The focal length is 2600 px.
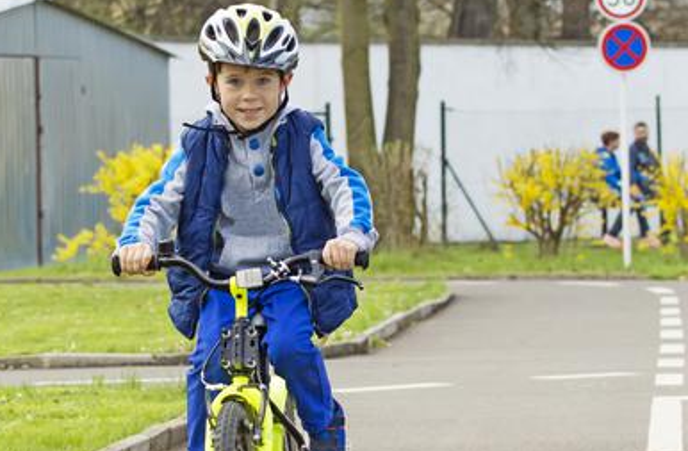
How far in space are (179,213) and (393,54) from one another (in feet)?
86.7

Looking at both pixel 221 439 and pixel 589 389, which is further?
pixel 589 389

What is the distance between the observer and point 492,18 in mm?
46442

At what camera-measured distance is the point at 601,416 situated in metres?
13.2

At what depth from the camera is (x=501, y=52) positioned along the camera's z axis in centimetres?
4088

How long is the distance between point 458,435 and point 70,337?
7945 millimetres

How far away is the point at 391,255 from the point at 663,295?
604 centimetres

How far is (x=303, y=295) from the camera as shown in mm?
8096

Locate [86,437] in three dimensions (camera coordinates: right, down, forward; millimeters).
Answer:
(-1166, 961, 11816)

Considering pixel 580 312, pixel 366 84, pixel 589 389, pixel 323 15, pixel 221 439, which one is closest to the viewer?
pixel 221 439

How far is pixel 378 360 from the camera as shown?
17.9 meters

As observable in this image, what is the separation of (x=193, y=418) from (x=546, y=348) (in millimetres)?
10535

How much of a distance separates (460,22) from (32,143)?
577 inches

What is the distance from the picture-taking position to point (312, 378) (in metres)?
8.24

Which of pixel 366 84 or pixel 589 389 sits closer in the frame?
pixel 589 389

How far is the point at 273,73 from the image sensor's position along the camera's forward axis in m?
8.20

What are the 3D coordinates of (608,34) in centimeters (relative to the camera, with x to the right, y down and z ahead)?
(300, -216, 2935)

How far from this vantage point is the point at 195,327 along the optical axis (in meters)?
8.33

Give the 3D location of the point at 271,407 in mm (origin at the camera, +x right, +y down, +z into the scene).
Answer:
(-220, 556, 7950)

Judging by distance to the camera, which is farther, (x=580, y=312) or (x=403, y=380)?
(x=580, y=312)

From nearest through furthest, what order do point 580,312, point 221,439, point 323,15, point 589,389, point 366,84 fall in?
point 221,439, point 589,389, point 580,312, point 366,84, point 323,15

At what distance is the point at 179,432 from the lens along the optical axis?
12482mm

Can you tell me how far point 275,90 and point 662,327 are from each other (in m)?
12.6
